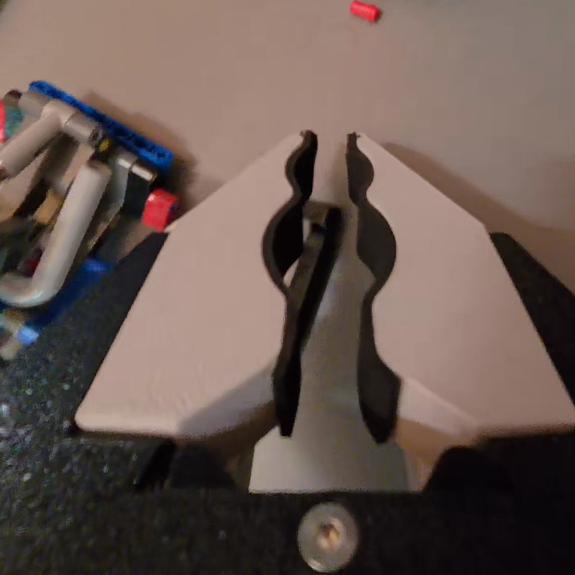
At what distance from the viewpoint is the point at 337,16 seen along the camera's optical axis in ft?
0.550

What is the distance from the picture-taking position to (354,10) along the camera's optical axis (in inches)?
6.38

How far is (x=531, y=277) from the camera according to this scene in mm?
84

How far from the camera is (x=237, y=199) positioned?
0.106 metres

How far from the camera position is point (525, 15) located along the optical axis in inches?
6.04

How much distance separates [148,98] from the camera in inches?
7.22

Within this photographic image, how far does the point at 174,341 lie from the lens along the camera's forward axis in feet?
0.261

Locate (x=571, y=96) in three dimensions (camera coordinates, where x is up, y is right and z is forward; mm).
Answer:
(65, 96, 151)

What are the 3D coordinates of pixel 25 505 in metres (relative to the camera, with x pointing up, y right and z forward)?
(-0.023, -0.028, 0.065)

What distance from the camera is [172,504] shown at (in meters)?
0.059

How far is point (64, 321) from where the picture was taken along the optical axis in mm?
84
